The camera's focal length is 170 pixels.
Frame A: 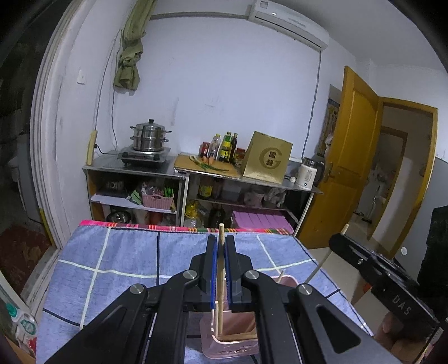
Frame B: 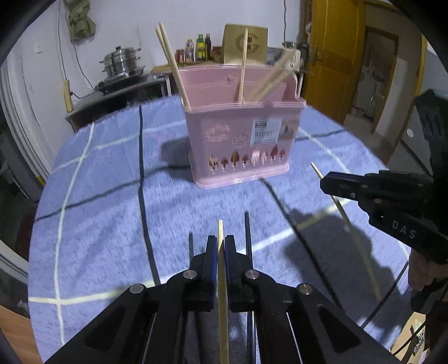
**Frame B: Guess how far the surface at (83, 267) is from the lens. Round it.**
approximately 15 centimeters

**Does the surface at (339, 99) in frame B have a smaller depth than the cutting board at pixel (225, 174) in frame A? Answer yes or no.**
no

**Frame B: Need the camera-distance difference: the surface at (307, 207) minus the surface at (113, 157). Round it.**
approximately -7 centimeters

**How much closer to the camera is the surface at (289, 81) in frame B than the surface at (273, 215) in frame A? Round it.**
143 centimeters

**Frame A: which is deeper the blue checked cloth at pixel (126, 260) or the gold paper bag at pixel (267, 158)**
the gold paper bag

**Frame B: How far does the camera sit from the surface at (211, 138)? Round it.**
approximately 18 centimeters

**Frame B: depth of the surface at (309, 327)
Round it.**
approximately 4 centimeters

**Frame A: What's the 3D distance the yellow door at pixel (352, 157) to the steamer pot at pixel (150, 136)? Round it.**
approximately 180 centimeters

